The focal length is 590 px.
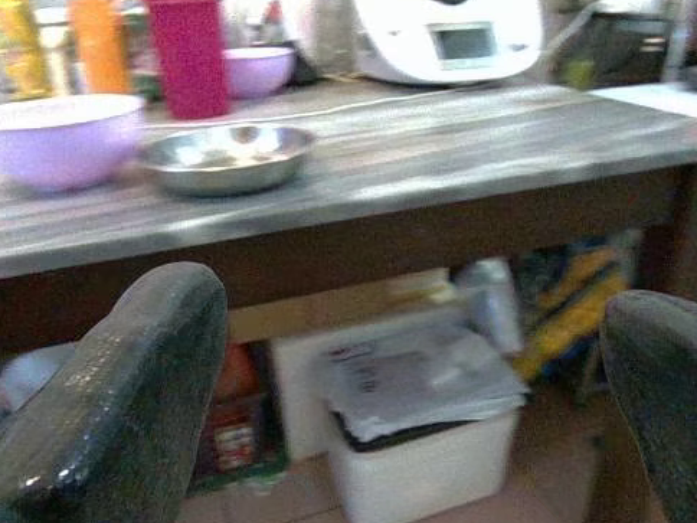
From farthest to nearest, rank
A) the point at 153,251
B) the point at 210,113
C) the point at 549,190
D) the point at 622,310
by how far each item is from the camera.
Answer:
the point at 210,113
the point at 549,190
the point at 153,251
the point at 622,310

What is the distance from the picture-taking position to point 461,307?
3.567 ft

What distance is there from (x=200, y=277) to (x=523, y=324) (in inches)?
40.33

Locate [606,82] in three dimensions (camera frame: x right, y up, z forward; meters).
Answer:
(0.479, 0.331, 1.059)

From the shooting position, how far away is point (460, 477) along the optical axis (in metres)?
0.974

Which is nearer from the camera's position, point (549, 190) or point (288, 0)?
point (549, 190)

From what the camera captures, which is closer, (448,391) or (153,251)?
(153,251)

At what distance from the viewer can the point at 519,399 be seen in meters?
0.918

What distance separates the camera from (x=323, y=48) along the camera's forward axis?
1014 mm

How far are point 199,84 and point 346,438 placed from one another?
0.537 meters

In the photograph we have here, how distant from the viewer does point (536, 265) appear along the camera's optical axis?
1.080 meters

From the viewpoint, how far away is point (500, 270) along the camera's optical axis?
1.117 metres

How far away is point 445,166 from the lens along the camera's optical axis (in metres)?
0.514

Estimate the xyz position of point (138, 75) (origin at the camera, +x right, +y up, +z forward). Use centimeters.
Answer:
(-30.0, 26.7, 85.7)

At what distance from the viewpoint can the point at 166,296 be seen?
8.4 cm

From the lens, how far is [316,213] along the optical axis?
445mm

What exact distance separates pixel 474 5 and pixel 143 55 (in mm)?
493

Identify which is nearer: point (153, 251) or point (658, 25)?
point (153, 251)

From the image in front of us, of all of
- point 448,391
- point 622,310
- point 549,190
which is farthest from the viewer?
point 448,391

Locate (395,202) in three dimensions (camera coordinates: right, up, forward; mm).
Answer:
(37, 46, 463)

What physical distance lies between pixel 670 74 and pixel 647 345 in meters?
1.007

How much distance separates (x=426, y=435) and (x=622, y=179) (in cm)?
51.1

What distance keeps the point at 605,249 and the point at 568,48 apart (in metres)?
0.450
